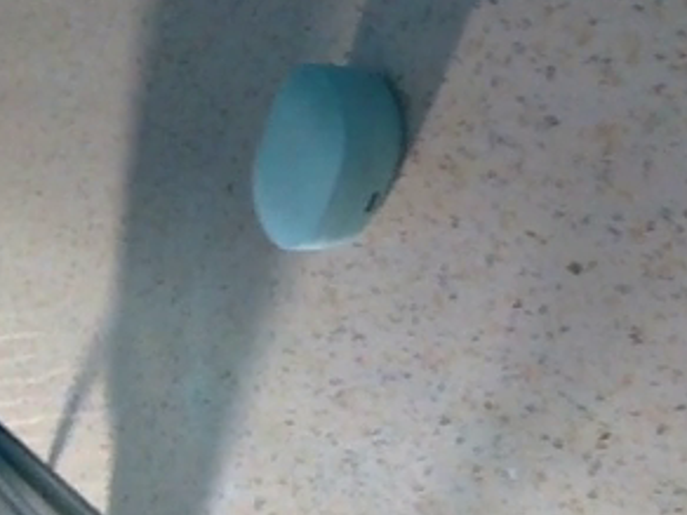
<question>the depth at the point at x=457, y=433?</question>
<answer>26.5 centimetres</answer>
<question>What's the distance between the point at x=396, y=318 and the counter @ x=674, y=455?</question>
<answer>10.6 centimetres</answer>
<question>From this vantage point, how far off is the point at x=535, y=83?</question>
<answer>23.0 centimetres</answer>
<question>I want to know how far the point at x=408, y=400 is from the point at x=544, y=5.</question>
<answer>12.4 centimetres</answer>
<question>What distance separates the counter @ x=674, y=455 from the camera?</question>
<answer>20.1 centimetres</answer>
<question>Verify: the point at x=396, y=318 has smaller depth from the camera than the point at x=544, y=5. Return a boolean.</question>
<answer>false</answer>
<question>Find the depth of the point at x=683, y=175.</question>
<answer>19.5 centimetres</answer>
